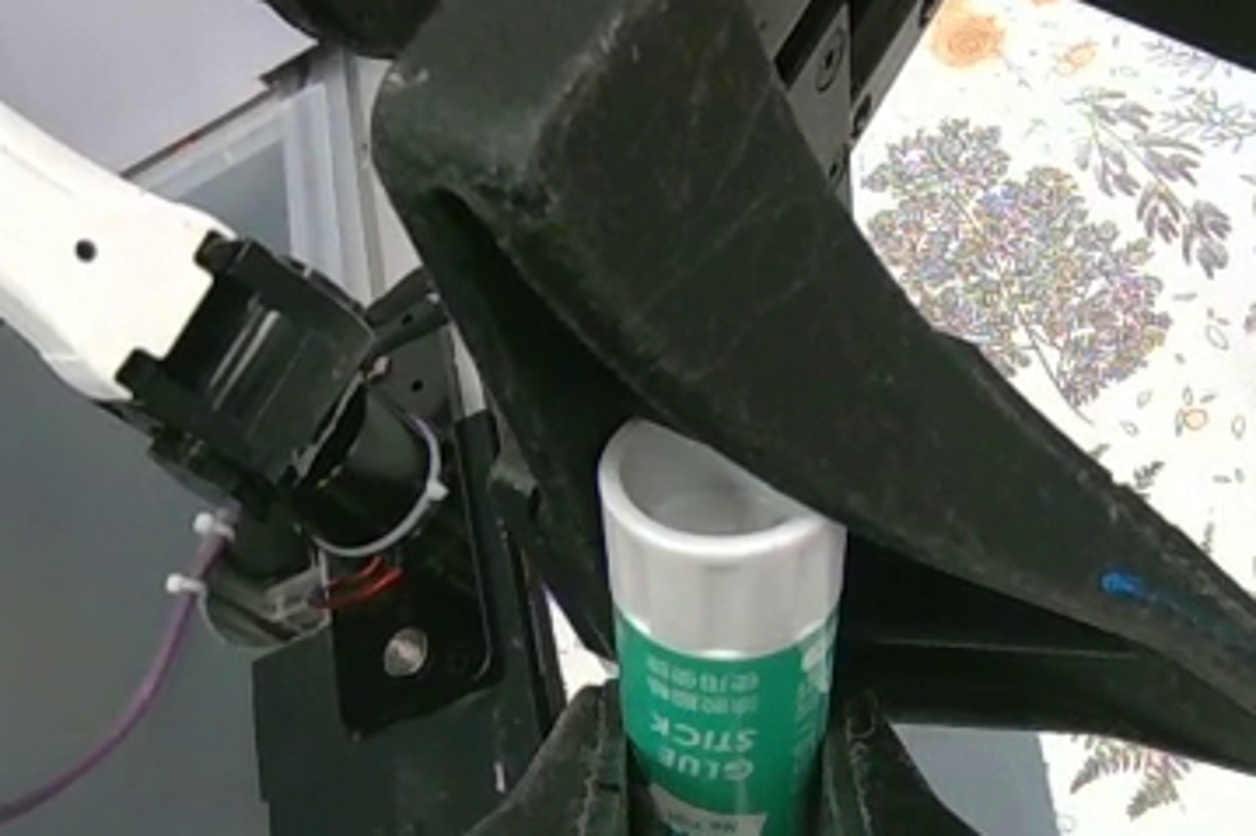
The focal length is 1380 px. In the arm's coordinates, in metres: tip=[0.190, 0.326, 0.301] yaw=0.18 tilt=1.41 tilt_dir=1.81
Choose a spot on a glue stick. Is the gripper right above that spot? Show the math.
Glue stick: at (722, 564)
Spot straight below the gripper: (737, 713)
Error right in the picture ≈ 0.017 m
Error up in the picture ≈ -0.007 m, after correcting for the viewing angle (in raw pixels, the point is above the landing spot)
Picture right, in the arm's axes = (cos(yaw), sin(yaw)) = (cos(0.18), sin(0.18)) = (0.984, 0.179)
Picture up, in the arm's axes = (-sin(yaw), cos(yaw)) = (-0.179, 0.984)
Move = error right × picture right + error up × picture up = 0.017 × (0.984, 0.179) + (-0.007) × (-0.179, 0.984) = (0.018, -0.004) m
Goal = tip + move = (0.190, 0.326) + (0.018, -0.004) = (0.208, 0.322) m
Distance to move = √(0.018² + (-0.004)²) = 0.018 m
Lined up (within 0.02 m)? 0.018 < 0.02, so yes
